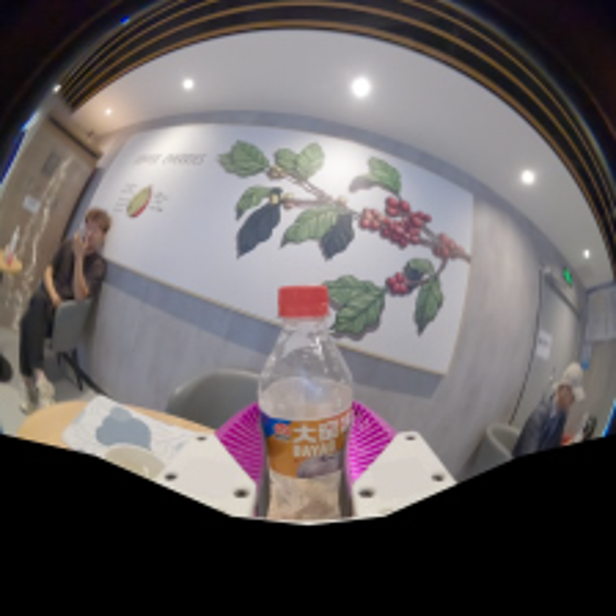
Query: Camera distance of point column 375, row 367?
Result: 118.5 cm
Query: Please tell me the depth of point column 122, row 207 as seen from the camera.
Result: 126.7 cm
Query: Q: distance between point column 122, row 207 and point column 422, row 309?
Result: 214.2 cm
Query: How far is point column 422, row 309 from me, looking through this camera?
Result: 117.7 cm
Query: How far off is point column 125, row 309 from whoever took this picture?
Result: 122.2 cm
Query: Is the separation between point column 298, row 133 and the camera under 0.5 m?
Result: no
